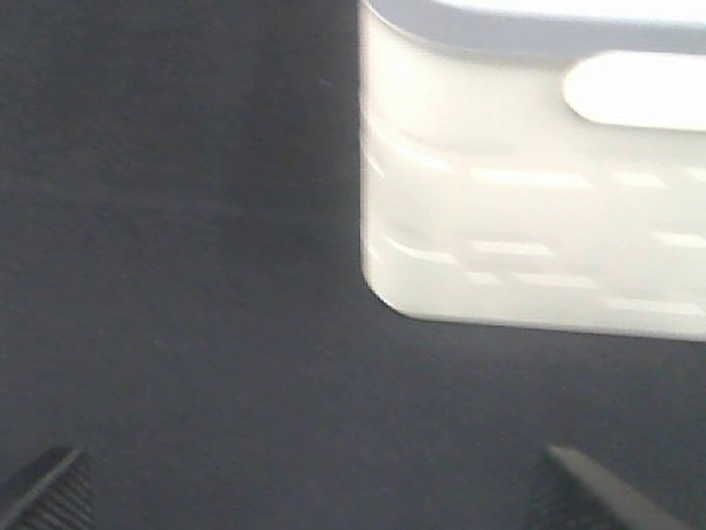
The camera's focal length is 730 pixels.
Operator: Before approaching the white bin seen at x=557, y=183, how far must I move horizontally and vertically to be lined up? (in centimetres) A rough figure will do.
Robot: Slide 10cm right and 2cm up.
Operator: How far must I push the gripper forward so the fingertips line up with the white bin? (in centimetres) A rough figure will do.
Robot: Approx. 18cm.
